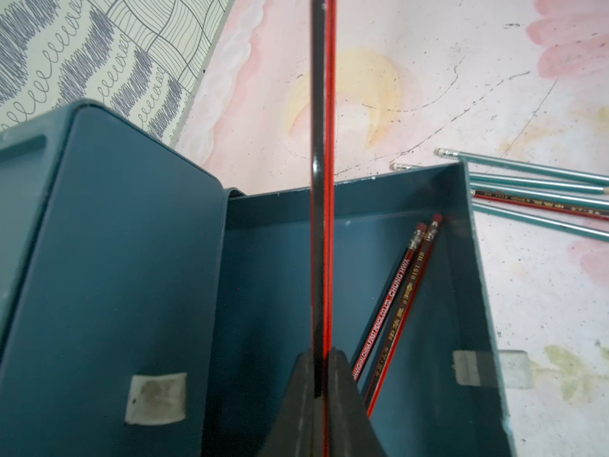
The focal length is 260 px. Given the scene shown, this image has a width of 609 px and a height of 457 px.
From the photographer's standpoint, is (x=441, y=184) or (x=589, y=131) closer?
(x=441, y=184)

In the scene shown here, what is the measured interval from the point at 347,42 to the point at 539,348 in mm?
372

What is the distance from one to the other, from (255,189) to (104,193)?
252 millimetres

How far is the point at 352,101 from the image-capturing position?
311 mm

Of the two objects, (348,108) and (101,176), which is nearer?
(101,176)

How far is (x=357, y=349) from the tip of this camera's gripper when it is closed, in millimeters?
86

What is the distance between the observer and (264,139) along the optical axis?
0.354 meters

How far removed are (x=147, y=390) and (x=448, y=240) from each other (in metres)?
0.169

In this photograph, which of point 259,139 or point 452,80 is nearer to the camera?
point 452,80

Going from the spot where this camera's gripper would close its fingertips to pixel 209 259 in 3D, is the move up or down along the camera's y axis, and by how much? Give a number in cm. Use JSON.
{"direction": "up", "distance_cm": 3.4}

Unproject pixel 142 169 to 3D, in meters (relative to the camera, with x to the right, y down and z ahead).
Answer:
(-0.063, -0.022, 0.104)

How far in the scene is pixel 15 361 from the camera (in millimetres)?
72

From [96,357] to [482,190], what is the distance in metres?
0.280

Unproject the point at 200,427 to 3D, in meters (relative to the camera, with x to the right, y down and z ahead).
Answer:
(-0.048, 0.088, 0.126)

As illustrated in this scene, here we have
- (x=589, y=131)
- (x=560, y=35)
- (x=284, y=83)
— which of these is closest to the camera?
(x=589, y=131)

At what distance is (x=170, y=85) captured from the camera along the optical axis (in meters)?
0.438

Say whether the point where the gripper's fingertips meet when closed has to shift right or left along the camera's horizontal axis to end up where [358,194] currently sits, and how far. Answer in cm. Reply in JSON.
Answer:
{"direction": "right", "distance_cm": 2.8}

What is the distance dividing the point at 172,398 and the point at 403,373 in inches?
5.21

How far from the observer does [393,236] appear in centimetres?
17.9

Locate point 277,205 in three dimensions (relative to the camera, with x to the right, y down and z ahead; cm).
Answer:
(-1.7, -1.5, 17.2)

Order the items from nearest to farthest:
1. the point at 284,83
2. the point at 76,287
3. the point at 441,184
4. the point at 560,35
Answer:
the point at 76,287, the point at 441,184, the point at 560,35, the point at 284,83

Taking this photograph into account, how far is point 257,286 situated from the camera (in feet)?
0.688

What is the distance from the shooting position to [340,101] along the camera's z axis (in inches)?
12.50

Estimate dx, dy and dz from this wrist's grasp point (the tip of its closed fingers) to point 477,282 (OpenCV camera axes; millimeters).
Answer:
(68, -27, 10)

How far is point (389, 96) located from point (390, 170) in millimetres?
89

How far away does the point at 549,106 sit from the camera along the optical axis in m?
0.222

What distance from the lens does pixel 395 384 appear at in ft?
0.527
